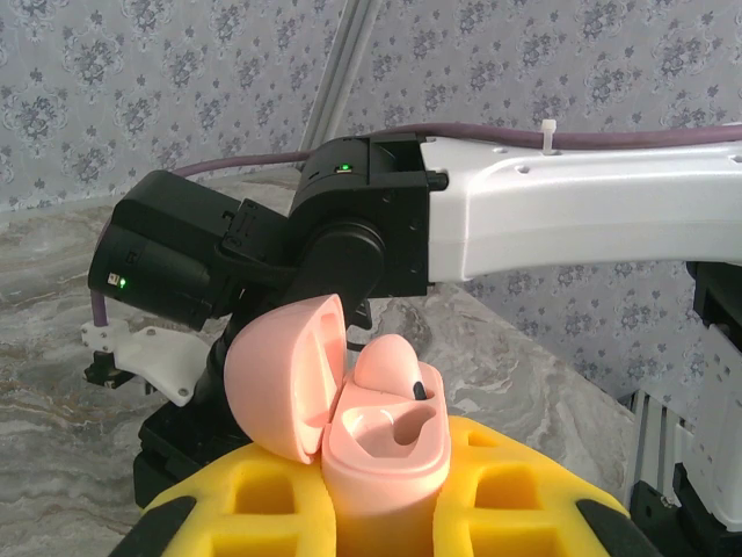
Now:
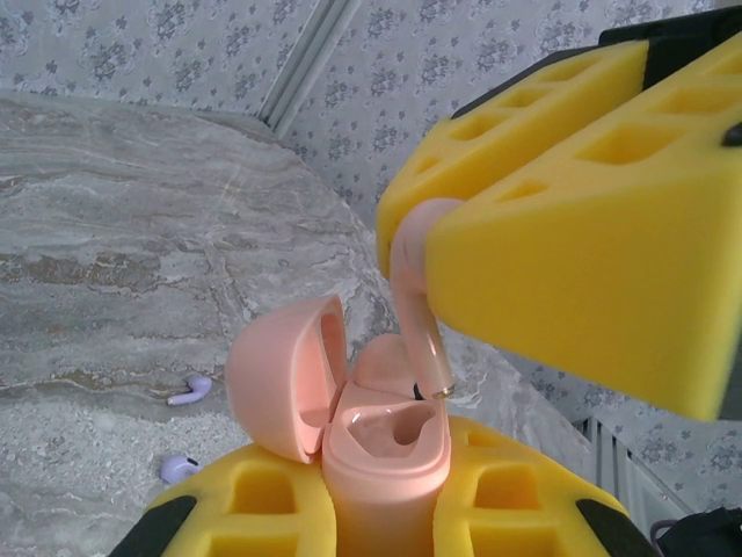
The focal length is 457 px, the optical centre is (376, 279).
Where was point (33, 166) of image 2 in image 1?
hidden
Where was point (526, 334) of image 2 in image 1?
moved
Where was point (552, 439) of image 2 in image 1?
[588, 413]
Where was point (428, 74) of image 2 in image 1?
[430, 103]
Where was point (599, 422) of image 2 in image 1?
[647, 394]
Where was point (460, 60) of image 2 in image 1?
[455, 85]
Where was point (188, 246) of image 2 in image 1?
hidden
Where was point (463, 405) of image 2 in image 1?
[492, 391]
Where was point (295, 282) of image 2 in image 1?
hidden
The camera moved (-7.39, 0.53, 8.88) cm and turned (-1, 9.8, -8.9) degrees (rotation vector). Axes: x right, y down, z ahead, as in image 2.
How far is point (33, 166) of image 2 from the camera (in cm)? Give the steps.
Same point in image 1: hidden, so can't triangulate
Estimated depth: about 38.2 cm
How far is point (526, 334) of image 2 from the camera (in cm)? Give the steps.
Same point in image 1: it moved, so can't triangulate
Estimated depth: about 6.0 cm
